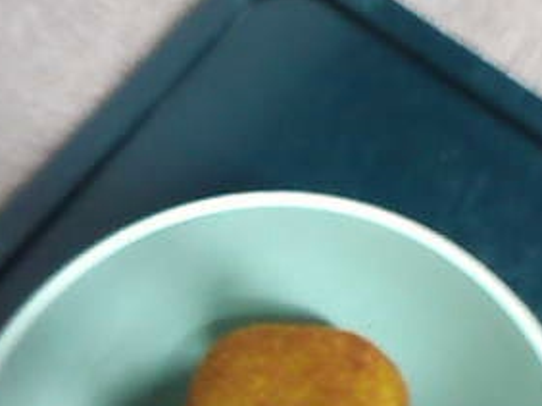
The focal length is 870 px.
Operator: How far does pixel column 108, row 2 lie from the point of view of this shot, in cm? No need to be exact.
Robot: Around 27 centimetres.
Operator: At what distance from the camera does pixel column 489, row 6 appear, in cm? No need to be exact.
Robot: Around 28 centimetres.
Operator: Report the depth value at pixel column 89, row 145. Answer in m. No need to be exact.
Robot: Around 0.24 metres.
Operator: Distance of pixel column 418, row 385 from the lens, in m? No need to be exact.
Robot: Around 0.21 metres.
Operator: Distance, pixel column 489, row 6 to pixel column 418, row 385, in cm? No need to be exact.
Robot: Around 13 centimetres.
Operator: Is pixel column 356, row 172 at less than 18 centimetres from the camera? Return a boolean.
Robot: False
